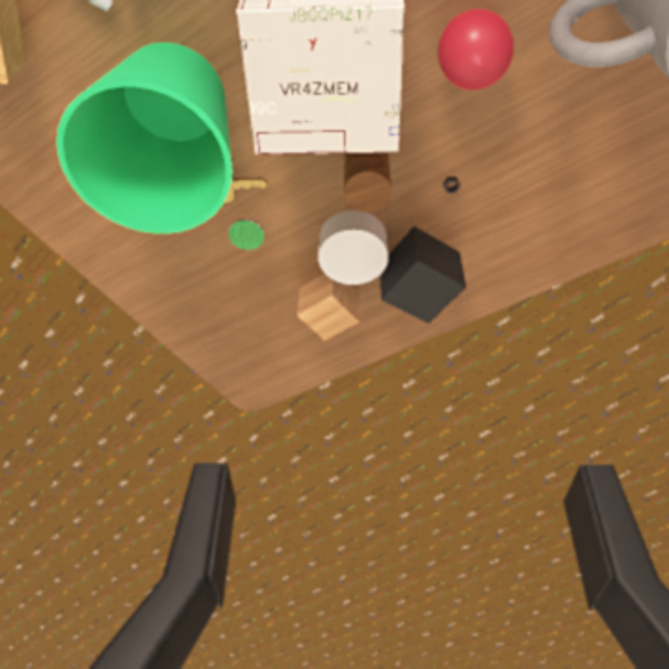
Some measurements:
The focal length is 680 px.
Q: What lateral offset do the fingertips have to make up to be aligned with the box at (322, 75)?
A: left: 1 inch
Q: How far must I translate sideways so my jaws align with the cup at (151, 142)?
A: left: 5 inches
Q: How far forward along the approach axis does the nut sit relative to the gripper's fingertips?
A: 12 inches
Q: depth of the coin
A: 19 inches
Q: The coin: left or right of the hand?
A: left
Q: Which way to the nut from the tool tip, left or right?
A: right
